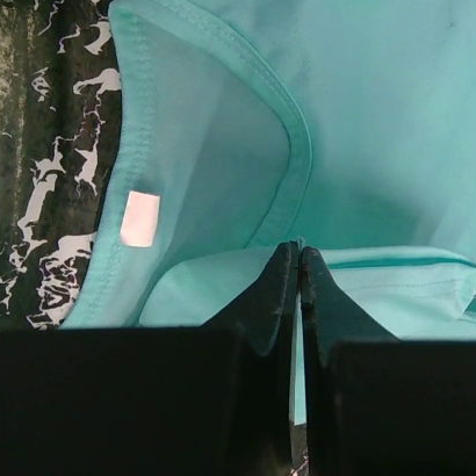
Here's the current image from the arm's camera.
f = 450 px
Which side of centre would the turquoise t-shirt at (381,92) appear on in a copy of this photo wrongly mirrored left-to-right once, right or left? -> left
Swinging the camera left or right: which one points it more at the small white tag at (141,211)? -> left
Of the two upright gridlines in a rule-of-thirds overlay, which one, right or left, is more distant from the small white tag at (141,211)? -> right
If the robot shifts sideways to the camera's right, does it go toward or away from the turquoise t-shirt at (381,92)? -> toward
